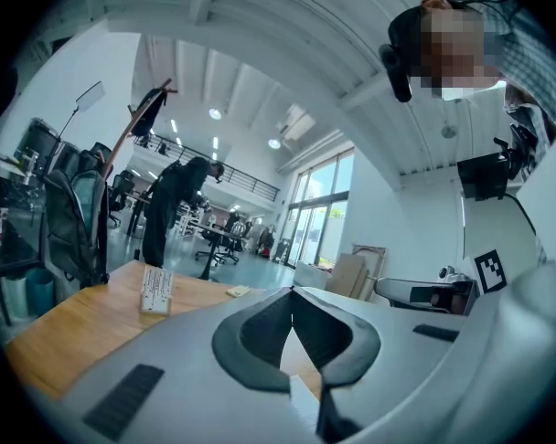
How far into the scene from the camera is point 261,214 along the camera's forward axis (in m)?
5.96

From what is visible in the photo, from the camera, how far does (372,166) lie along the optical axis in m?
2.81

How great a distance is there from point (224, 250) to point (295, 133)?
4634 mm

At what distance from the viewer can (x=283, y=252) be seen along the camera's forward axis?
16.371ft

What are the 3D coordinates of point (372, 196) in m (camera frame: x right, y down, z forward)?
(2.080, -0.551, 2.647)

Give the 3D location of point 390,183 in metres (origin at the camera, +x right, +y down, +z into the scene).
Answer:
(2.093, -0.727, 2.093)

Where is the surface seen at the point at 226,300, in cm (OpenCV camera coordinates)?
(-24.5, 36.7, 59.0)

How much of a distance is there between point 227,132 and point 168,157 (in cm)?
250.9

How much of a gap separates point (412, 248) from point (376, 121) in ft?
6.70

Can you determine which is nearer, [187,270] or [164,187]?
[164,187]

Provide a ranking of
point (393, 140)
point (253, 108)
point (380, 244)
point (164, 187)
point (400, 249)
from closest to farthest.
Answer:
1. point (164, 187)
2. point (393, 140)
3. point (400, 249)
4. point (380, 244)
5. point (253, 108)

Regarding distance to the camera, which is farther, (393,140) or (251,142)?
(251,142)

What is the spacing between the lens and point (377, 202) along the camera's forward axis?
2519 mm

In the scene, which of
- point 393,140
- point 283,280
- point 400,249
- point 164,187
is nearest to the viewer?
point 164,187

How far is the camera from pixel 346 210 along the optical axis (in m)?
3.22

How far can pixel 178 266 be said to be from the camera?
193.4cm

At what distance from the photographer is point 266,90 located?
3.15 m

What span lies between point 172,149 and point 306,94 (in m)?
5.70

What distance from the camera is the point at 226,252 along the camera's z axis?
10.682 ft

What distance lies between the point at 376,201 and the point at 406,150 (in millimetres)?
1243

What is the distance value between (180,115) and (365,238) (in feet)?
23.24

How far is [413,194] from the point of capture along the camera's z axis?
6.109 ft

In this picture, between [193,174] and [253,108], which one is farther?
[253,108]
